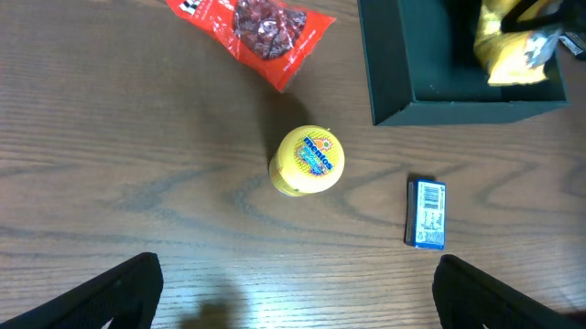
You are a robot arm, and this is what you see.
The off-center distance of the small blue box at (426,191) from the gripper centerline is 0.148 m right.
The end-effector-frame vertical offset from the gripper line to the red snack packet comes out to 0.059 m up.
Horizontally, the red snack packet is offset from the gripper to the left.
The forward distance from the fingertips along the tool axis to the red snack packet is 0.278 m.
In this image, the yellow snack bag at (514,54) sits on the gripper's right.
The yellow snack bag at (514,54) has a depth from the camera of 0.301 m.
The along-axis distance from the fingertips to the small blue box at (426,191) works out to 0.217 m.
